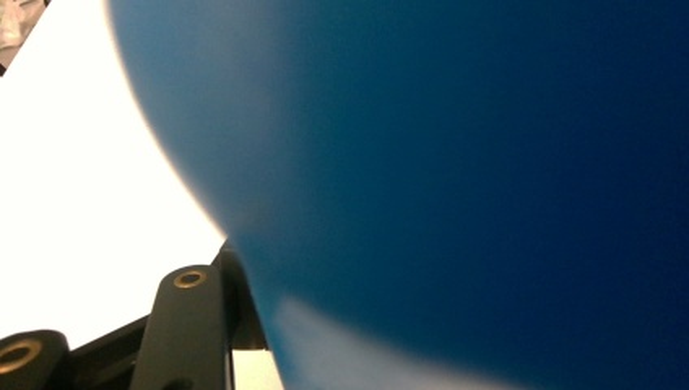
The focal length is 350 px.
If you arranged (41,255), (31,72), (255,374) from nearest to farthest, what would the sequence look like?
(255,374)
(41,255)
(31,72)

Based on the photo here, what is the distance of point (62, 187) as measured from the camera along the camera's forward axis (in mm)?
215

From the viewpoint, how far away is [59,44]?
32.9 cm

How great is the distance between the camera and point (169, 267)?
18.1cm

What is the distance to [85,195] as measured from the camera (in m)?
0.211

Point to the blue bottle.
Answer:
[455,163]

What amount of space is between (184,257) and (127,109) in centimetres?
15.1

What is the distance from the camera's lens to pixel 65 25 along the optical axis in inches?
13.97

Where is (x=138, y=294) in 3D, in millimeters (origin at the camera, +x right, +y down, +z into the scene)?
(-100, 49, 171)

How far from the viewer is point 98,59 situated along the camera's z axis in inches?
12.33

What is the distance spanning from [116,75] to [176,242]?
0.195 metres

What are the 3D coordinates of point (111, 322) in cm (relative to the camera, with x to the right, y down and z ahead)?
(-10.8, 5.9, 16.2)

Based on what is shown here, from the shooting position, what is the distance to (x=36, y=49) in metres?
0.322

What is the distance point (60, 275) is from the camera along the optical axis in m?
0.177

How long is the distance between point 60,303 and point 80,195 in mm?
71

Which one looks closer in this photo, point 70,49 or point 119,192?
point 119,192

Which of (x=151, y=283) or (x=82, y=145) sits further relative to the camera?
(x=82, y=145)

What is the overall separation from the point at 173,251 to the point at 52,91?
0.201 meters
